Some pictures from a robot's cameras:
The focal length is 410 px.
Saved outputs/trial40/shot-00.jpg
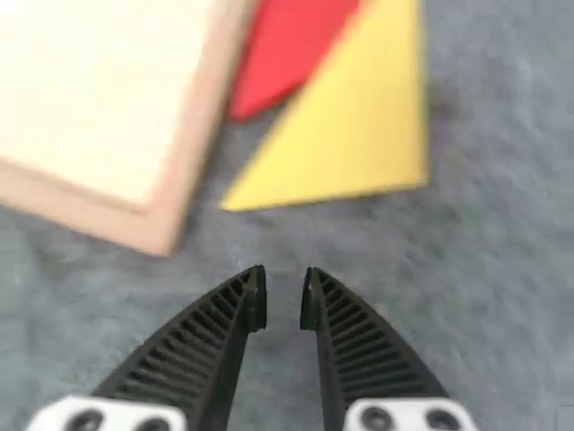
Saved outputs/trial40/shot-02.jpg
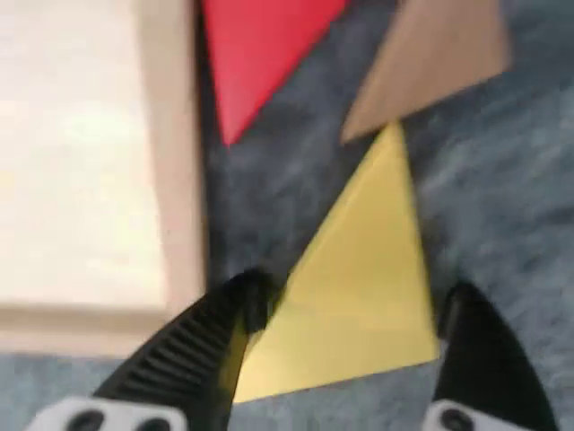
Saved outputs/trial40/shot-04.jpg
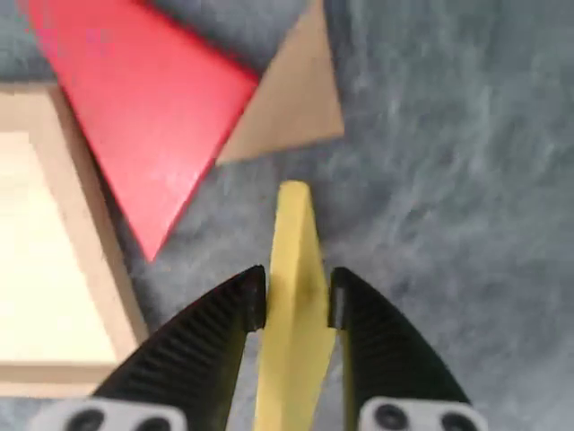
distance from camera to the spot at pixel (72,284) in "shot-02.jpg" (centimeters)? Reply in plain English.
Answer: The camera is 12.0 cm from the spot at pixel (72,284) in "shot-02.jpg".
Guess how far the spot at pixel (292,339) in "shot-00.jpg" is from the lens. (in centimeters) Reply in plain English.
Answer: I'd say 13.4 cm.
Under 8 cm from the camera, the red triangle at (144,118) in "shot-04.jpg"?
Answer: No
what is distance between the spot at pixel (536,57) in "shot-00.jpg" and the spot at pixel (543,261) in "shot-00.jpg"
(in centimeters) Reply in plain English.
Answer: It's about 7.8 cm.
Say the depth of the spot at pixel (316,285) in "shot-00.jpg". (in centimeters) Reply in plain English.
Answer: Approximately 11.7 cm.
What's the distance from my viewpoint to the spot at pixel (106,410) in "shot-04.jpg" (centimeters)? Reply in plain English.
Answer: It's roughly 7.3 cm from the lens.
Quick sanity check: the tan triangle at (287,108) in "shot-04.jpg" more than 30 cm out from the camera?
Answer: No
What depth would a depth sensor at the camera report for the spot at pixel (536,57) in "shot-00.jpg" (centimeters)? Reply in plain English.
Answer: Somewhere near 15.8 cm.
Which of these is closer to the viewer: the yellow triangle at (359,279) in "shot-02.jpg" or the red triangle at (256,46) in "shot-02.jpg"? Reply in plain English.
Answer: That's the red triangle.
